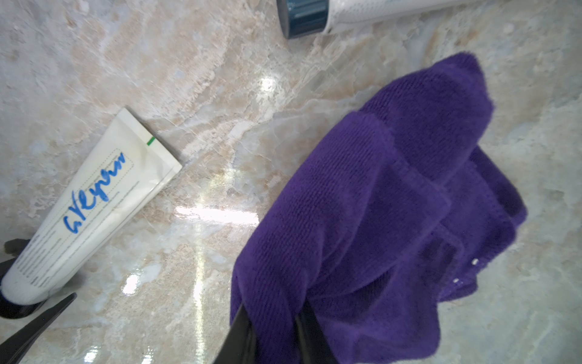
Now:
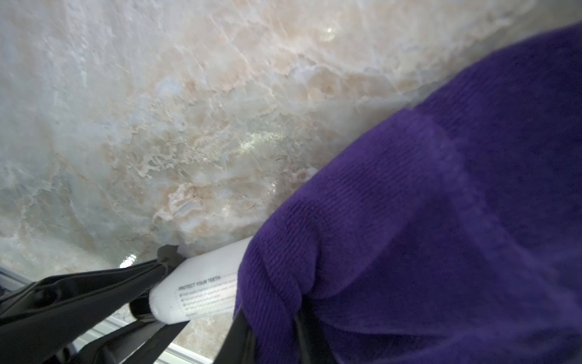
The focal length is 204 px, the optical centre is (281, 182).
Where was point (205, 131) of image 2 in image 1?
[71, 171]
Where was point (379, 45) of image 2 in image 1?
[155, 102]
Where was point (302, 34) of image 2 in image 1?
[112, 103]
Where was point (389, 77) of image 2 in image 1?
[168, 118]
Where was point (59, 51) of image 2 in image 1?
out of view
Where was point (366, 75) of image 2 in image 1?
[155, 118]
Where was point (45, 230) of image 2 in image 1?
out of view
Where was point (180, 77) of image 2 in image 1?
[45, 140]
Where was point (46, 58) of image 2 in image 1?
out of view
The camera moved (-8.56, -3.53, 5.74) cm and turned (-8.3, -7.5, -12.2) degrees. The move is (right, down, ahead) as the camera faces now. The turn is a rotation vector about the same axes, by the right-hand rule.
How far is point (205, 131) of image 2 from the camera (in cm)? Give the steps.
Same point in image 1: (71, 171)
Lens distortion: small
Without the rotation = (71, 171) rotated by (8.3, 7.5, 12.2) degrees = (123, 106)
Shift in x = 123 − 205 = -82 px
Pixels from centre = 123 − 281 = -158 px
Depth = (focal length × move right − pixels from centre × move ahead) ÷ shift = (204 × (-8.56) − (-158) × 5.74) ÷ (-82) = (-1746.24 − (-906.92)) ÷ (-82) = -839.32 ÷ (-82) = 10.2 cm
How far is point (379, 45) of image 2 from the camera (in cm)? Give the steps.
Same point in image 1: (155, 102)
Lens distortion: small, but non-square pixels can throw off triangulation
Depth by eye ≈ 7.4 cm
